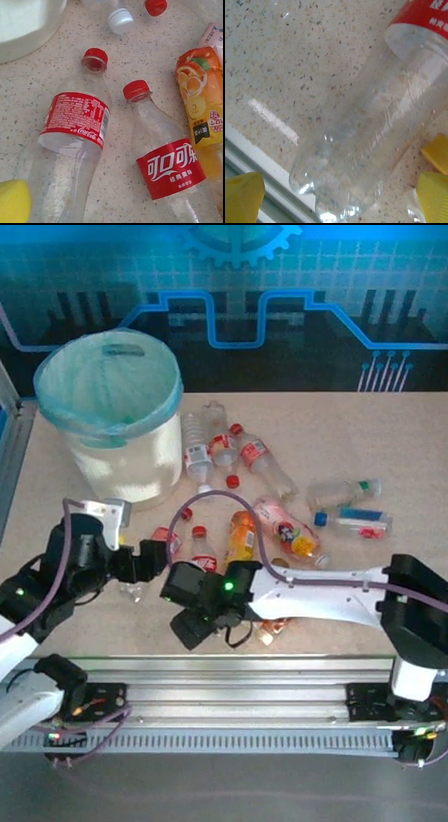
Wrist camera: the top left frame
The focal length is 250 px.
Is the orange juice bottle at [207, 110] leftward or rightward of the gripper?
Right

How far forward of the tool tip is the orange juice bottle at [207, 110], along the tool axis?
18.5 cm

